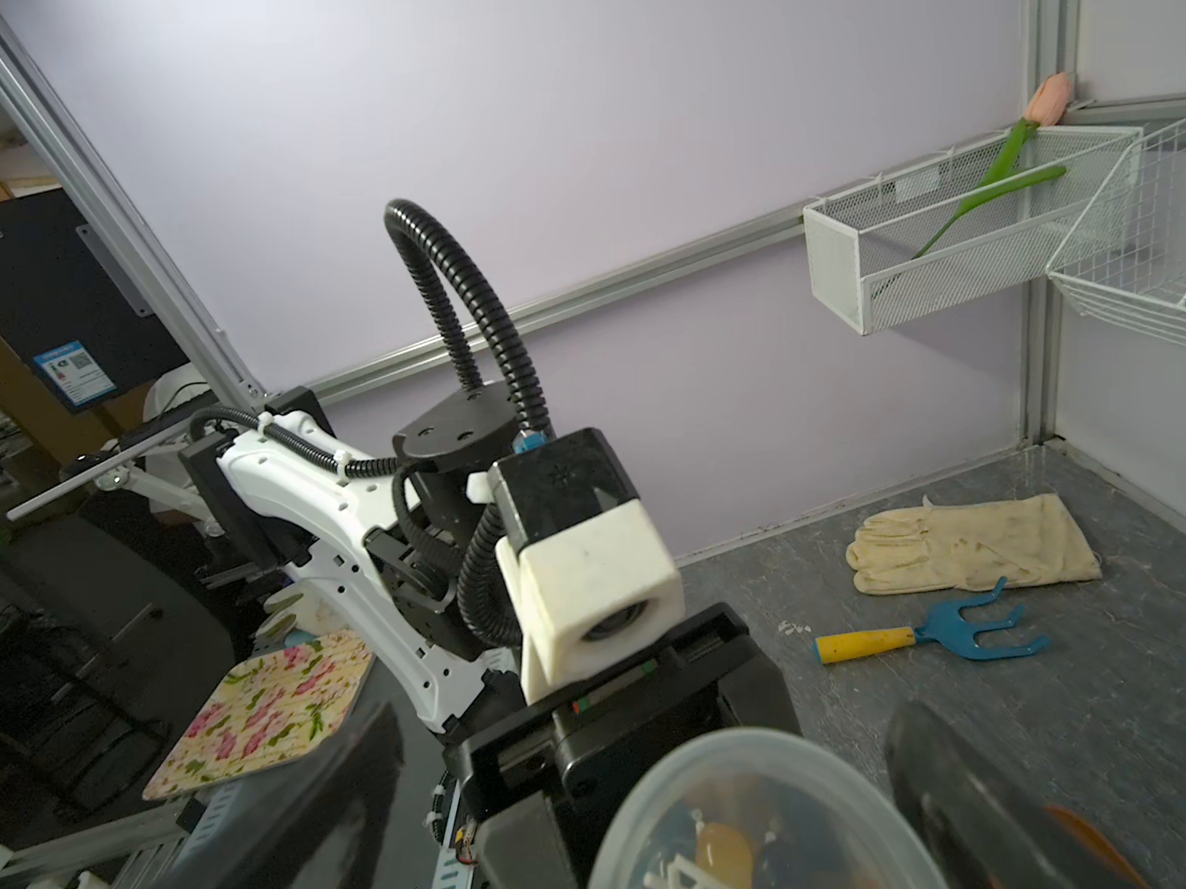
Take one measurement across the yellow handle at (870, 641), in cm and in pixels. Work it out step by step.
Actual span ~ 10.3 cm
Endpoints: (816, 652), (915, 632)
Span in pixels = sqrt((915 - 816)**2 + (652 - 632)**2) = 101 px
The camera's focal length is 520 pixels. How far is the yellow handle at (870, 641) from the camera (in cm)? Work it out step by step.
Depth = focal length * actual span / span in pixels = 520 * 10.3 / 101 = 53.0 cm
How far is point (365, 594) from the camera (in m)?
0.442
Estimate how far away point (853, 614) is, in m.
0.602
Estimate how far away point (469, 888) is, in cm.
49.5
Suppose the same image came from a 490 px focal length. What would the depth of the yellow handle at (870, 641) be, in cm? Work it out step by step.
Depth = focal length * actual span / span in pixels = 490 * 10.3 / 101 = 50.0 cm
